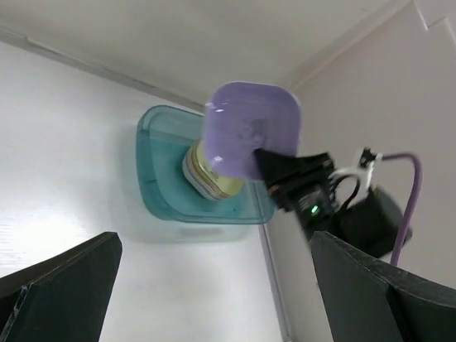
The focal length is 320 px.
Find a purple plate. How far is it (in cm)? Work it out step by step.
Position in the image: (250, 116)
Opposite edges: (247, 179), (255, 84)
Size in the image = √((255 − 247)² + (179 − 84)²) = 95 px
Actual size ≈ 14.8 cm
Depth = focal length × actual size / size in the image = 320 × 14.8 / 95 = 49.9 cm
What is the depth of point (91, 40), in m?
0.628
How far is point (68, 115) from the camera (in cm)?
58.8
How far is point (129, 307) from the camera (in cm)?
55.0
